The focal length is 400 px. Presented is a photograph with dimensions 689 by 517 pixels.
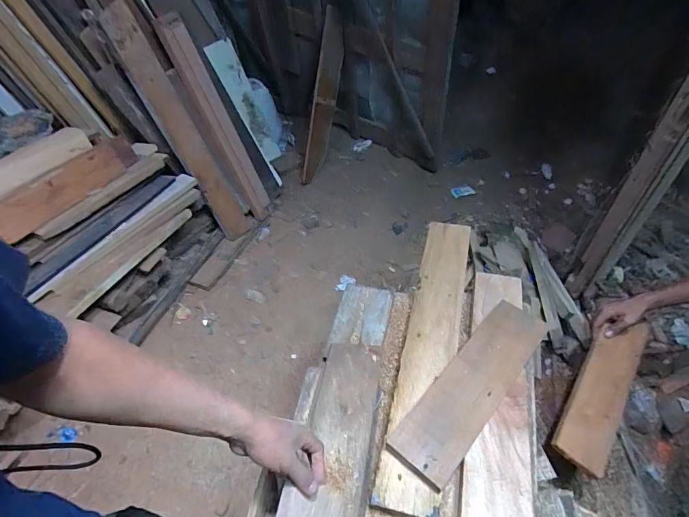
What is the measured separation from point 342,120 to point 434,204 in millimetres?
853

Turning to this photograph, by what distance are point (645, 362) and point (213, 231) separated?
6.075ft

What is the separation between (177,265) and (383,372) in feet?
4.371

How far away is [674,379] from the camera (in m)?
1.416

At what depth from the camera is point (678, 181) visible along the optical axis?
6.145 feet

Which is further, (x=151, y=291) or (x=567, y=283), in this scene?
(x=151, y=291)

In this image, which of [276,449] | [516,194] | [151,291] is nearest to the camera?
[276,449]

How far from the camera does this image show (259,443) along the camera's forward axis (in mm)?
498

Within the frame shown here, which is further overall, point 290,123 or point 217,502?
point 290,123

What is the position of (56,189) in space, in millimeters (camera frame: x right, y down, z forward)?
(-984, -236, 1371)

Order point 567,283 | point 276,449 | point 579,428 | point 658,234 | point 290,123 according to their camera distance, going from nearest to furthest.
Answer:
point 276,449 < point 579,428 < point 567,283 < point 658,234 < point 290,123

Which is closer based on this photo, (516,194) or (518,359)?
(518,359)

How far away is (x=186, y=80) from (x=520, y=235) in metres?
1.548

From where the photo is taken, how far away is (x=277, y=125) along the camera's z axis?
264.7 centimetres

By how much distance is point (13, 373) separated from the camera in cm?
29.8

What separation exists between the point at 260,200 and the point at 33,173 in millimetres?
890

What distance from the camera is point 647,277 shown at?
5.775 feet

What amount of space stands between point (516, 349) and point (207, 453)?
1032 millimetres

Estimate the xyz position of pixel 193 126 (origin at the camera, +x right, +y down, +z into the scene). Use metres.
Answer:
(-0.635, -0.554, 1.686)

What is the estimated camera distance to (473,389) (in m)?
0.708

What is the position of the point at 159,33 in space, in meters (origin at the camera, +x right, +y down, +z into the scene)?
(-0.695, -0.844, 1.507)

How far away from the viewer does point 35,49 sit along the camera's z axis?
4.974ft

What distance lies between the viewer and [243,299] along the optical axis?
5.694 feet
